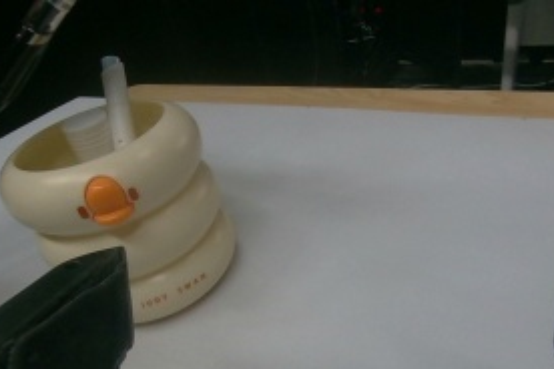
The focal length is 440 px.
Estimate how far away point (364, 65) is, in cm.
185.5
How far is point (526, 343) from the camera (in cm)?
19.2
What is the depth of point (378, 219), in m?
0.281
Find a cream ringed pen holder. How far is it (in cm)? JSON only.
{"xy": [131, 199], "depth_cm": 19.5}
